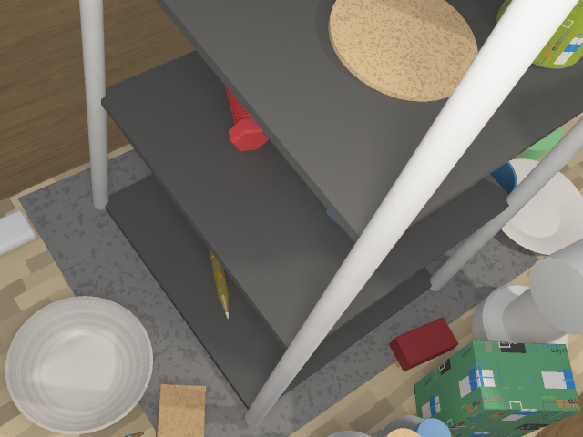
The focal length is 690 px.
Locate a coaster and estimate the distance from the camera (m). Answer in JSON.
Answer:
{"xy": [403, 45], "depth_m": 0.456}

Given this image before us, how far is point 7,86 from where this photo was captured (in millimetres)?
1851

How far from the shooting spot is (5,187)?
1.710 meters

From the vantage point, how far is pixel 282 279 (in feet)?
1.890

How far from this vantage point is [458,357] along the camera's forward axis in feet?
2.189

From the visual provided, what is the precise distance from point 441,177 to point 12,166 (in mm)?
1636

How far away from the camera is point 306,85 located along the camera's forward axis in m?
0.427

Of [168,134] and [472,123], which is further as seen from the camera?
[168,134]

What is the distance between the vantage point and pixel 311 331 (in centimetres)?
47.3

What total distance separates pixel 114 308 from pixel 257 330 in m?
0.154

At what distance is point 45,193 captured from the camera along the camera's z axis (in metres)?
0.789

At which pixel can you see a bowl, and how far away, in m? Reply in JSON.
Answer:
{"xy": [78, 365], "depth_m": 0.701}

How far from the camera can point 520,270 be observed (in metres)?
0.876

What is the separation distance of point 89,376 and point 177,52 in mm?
1486

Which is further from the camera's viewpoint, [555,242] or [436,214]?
[555,242]

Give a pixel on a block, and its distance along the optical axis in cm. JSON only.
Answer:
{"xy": [423, 344], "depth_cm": 77.0}

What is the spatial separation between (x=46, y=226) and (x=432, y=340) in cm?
44.8

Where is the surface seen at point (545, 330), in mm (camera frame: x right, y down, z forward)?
(269, 118, 736)

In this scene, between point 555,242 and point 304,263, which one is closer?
point 304,263

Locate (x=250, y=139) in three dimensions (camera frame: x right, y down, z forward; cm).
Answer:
(-3.7, -7.0, 61.4)

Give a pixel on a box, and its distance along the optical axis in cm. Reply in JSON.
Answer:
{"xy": [499, 389], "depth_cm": 62.3}
